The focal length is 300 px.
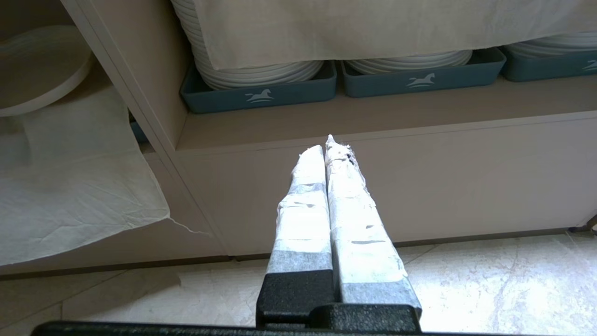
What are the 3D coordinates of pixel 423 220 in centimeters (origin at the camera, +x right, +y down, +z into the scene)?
(26.4, 11.1, 64.9)

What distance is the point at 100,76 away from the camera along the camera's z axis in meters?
0.466

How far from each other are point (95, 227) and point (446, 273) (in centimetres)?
71.8

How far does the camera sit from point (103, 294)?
0.731 meters

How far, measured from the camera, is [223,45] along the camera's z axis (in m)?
0.438

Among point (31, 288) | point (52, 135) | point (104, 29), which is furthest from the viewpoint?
point (31, 288)

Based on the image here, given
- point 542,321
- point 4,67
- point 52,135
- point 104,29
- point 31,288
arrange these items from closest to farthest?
point 104,29 < point 52,135 < point 4,67 < point 542,321 < point 31,288

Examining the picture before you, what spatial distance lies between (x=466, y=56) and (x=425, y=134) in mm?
150

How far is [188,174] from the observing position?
19.62 inches

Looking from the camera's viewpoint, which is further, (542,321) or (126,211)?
(542,321)

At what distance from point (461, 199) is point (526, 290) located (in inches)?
11.19

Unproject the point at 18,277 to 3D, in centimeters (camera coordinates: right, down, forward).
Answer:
(-74.3, 28.1, 77.3)

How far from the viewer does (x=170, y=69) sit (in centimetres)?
47.4

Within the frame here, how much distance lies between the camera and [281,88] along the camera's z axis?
491mm

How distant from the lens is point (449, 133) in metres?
0.465

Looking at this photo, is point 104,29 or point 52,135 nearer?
point 104,29

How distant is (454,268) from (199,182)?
0.600 metres

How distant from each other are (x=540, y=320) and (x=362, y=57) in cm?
65.5

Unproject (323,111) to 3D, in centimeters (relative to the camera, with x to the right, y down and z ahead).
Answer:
(3.7, -9.7, 49.6)

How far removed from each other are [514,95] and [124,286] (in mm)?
927

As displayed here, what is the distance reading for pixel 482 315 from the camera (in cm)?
63.1

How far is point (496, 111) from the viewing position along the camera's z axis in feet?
1.523
